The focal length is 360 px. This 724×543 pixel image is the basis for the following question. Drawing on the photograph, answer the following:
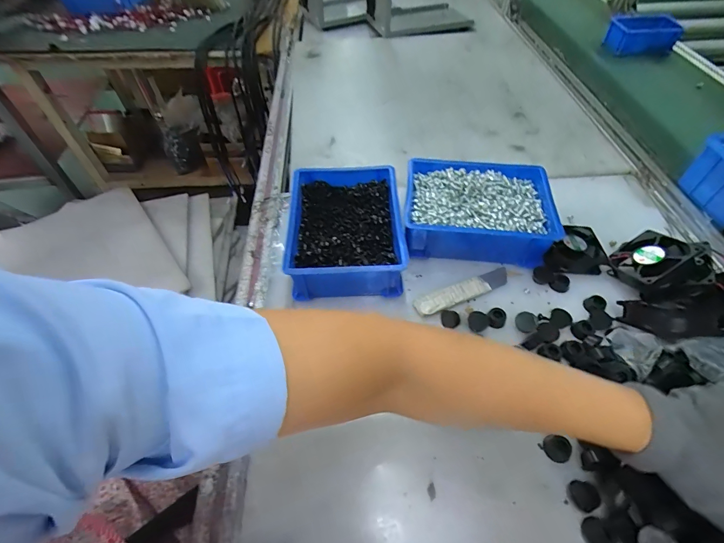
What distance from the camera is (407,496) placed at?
1.070 feet

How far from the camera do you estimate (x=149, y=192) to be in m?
1.284

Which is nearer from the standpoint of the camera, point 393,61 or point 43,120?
point 393,61

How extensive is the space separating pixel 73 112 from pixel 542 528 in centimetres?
157.4

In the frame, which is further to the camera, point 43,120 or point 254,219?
point 43,120

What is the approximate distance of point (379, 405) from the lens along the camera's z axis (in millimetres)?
255

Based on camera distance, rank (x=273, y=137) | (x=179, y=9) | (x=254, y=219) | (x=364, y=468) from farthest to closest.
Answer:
(x=179, y=9), (x=273, y=137), (x=254, y=219), (x=364, y=468)

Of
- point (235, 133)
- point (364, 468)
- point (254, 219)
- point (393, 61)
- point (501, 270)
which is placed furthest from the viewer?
point (235, 133)

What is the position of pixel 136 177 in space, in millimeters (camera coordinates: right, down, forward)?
(-788, -328, 1252)

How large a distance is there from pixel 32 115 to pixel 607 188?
4.714ft

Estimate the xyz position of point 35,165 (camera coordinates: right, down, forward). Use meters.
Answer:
(-1.028, -0.333, 1.128)

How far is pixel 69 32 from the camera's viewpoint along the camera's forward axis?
2.961 ft

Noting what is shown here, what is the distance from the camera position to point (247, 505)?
0.322 metres

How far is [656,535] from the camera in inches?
10.95

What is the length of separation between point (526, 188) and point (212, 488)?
523mm

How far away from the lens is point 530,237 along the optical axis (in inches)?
17.48

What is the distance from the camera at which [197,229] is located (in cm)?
119.1

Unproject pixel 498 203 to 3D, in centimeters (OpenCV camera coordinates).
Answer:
(18.6, -9.3, 48.9)

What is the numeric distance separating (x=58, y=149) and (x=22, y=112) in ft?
0.386

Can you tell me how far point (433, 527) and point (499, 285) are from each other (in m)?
0.283

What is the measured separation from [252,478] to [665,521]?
0.343m

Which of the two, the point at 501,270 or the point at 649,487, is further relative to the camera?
the point at 501,270

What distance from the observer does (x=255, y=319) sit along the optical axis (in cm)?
19.1
